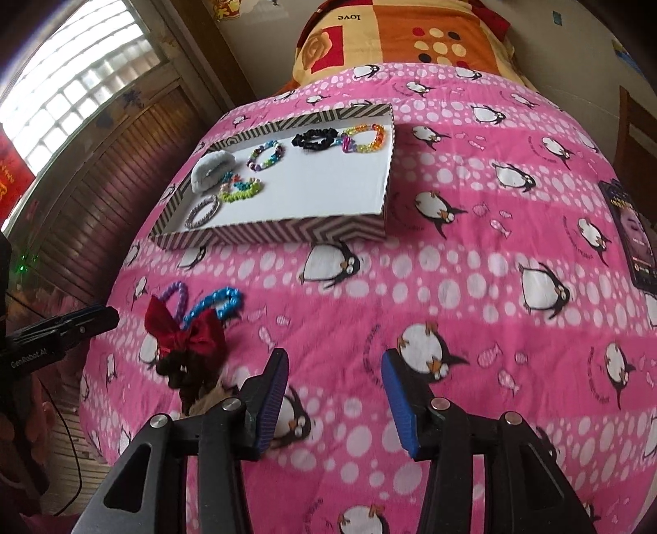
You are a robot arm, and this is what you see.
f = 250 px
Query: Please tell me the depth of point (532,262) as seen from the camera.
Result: 16.6 centimeters
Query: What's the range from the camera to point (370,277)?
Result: 20.4 centimeters
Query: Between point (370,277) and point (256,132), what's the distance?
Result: 33.1 centimeters
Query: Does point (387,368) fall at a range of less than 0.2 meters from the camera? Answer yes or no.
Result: yes
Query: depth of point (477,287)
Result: 17.3 centimeters
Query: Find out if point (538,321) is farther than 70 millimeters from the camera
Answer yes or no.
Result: yes
